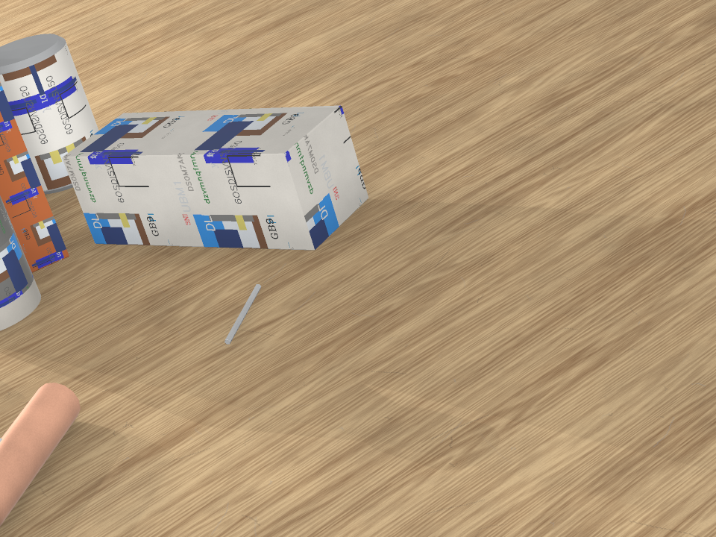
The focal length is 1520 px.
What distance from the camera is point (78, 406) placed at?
2.833 ft

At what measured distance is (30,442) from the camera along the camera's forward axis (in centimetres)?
81.8

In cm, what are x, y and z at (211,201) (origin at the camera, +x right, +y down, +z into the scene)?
(-9.7, -4.4, 101.1)

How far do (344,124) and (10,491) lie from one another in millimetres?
349

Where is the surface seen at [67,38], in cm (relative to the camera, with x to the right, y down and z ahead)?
(-30.8, -24.4, 161.5)

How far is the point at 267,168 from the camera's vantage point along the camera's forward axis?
0.97 m

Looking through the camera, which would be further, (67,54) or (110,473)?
(67,54)

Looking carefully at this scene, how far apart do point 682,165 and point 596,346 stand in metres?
0.21

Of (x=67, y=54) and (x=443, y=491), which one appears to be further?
(x=67, y=54)

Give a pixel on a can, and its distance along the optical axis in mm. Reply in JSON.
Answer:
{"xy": [46, 104], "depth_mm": 1176}

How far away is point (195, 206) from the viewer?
1.02 m

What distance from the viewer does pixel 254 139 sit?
99.3 centimetres

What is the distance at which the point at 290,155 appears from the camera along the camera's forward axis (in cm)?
96.1

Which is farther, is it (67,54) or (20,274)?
(67,54)

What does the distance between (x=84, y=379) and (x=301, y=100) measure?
40.9cm

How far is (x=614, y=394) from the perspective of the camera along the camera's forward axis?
749 mm

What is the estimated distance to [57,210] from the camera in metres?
1.17

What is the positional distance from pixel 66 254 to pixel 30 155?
0.14 metres
